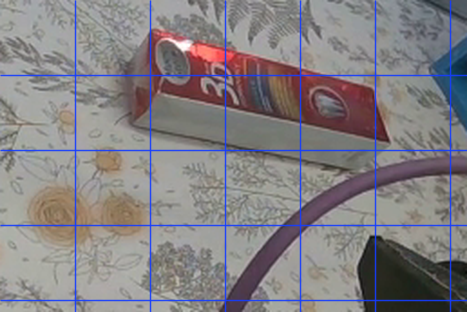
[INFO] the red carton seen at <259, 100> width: 7 cm
